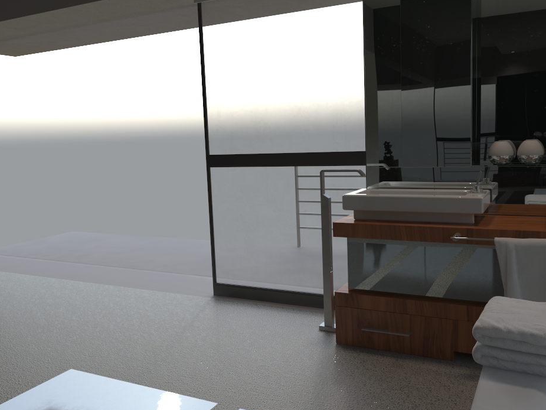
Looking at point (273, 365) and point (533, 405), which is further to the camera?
point (273, 365)

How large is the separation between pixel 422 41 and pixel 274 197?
354 centimetres

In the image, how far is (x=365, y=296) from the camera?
2896 mm

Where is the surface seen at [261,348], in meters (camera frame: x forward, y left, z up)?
(3.00, 0.07, -0.82)

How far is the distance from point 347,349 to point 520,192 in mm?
1300

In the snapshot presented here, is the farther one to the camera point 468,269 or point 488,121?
point 488,121

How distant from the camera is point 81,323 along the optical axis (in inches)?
140

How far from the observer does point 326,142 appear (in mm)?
6038

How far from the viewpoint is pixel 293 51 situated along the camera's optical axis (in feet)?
20.4

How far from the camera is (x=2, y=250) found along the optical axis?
245 inches

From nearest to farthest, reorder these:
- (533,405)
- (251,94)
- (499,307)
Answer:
(533,405), (499,307), (251,94)

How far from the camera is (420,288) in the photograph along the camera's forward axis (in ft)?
9.16

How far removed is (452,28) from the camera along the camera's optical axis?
2.92 meters

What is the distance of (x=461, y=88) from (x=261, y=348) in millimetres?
1860

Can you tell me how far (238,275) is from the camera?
9304mm

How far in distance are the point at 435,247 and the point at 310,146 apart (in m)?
3.54

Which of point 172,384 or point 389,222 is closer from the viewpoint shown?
point 172,384

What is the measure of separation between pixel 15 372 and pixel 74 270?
90.8 inches

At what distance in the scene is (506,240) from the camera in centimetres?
244

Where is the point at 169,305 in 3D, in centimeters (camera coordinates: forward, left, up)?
(385, 76, -74)

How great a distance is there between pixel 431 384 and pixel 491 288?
0.57 metres

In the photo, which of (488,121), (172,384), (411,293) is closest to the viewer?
(172,384)

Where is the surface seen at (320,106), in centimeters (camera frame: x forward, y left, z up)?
(603, -55, 113)
